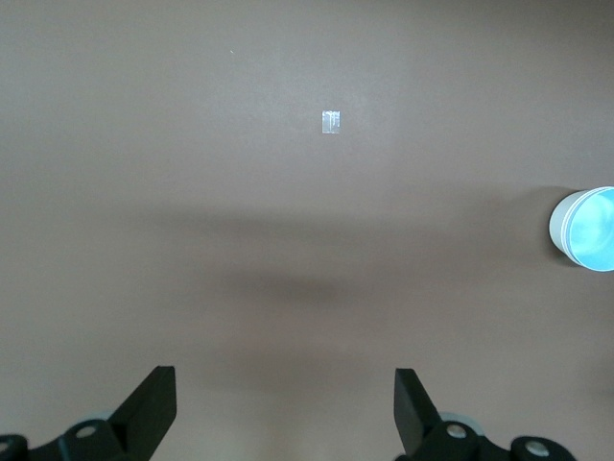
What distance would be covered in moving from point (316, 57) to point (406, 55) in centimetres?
12.4

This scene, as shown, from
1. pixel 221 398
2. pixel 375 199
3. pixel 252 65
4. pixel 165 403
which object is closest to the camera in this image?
pixel 165 403

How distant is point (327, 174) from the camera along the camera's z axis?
54.1 centimetres

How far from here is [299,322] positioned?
1.938 feet

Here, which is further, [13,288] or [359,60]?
[13,288]

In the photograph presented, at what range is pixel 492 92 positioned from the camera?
0.523m

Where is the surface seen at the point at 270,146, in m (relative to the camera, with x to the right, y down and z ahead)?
(-0.057, -0.125, 0.528)

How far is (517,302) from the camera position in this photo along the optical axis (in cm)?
59.8

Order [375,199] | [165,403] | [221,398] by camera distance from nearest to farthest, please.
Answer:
[165,403] < [375,199] < [221,398]

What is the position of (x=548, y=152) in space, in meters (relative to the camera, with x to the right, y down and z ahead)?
(0.353, -0.122, 0.546)

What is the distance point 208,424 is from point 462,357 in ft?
1.454

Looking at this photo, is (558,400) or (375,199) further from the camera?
(558,400)

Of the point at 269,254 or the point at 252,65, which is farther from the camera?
the point at 269,254

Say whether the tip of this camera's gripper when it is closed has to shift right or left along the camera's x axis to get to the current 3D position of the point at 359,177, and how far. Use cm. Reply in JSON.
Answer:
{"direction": "right", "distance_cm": 8.2}

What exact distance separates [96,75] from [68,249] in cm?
25.3

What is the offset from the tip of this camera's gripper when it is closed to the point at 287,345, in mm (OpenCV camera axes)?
(-26, 116, 435)

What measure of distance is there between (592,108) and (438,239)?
0.287 m

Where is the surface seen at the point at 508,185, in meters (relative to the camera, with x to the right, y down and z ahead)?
(0.299, -0.073, 0.555)

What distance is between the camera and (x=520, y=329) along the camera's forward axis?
0.610m

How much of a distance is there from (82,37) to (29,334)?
44.9 cm

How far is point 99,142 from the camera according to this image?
1.699 ft

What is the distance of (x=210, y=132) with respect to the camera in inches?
20.50

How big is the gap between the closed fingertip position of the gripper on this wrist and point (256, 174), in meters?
0.406

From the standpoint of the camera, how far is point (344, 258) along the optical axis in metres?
0.570

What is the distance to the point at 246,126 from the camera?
0.521m

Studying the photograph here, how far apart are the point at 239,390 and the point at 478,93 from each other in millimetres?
587

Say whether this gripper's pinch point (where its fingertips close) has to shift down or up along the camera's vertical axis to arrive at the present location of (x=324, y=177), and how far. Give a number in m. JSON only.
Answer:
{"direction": "up", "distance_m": 0.146}
